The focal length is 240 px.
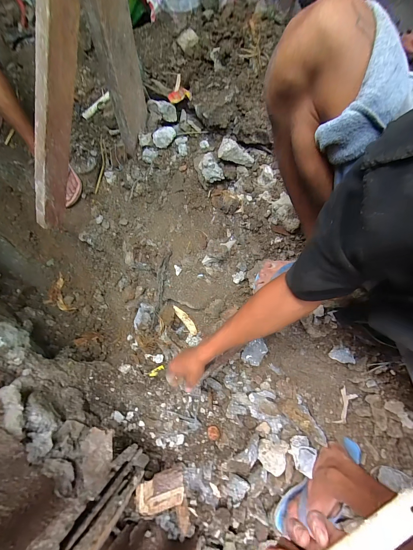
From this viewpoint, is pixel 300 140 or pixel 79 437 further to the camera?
pixel 79 437

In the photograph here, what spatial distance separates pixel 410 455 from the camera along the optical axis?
50.7 centimetres

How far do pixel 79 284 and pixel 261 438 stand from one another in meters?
0.890

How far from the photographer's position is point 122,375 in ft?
2.185

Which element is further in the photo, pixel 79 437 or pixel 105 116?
pixel 105 116

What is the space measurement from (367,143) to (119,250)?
72.5cm

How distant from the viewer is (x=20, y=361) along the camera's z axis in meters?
0.595

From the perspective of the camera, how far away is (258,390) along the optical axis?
2.104 feet

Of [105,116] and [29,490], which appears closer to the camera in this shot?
[29,490]

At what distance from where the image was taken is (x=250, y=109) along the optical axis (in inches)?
27.01

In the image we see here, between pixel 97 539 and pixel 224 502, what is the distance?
0.396m

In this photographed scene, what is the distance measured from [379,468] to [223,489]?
357mm

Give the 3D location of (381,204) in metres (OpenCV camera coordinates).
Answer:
(0.145, -0.059, 0.198)

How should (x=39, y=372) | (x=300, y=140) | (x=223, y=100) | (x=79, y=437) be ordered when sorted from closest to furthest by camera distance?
(x=300, y=140), (x=79, y=437), (x=39, y=372), (x=223, y=100)

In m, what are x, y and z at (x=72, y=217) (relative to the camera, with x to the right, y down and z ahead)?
(-0.476, -0.204, 0.850)

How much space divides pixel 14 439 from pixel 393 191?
0.664m

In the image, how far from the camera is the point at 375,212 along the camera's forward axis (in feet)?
0.663

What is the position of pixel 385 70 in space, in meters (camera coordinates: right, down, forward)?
(0.184, -0.210, 0.246)

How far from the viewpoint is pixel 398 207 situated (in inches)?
7.40

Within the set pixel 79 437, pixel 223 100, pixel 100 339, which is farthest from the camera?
pixel 100 339

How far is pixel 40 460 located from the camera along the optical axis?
47.1cm

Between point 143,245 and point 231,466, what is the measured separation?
62.9cm

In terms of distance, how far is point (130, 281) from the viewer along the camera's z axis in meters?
0.828
